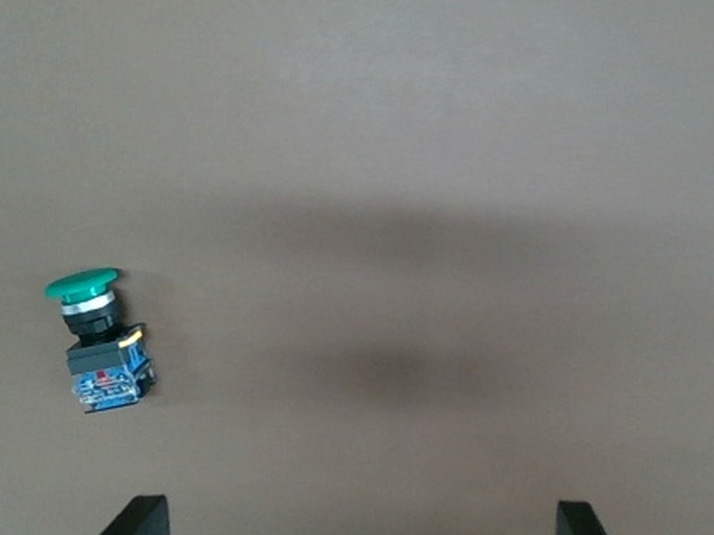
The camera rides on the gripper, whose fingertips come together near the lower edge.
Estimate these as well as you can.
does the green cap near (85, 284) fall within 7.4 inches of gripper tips No
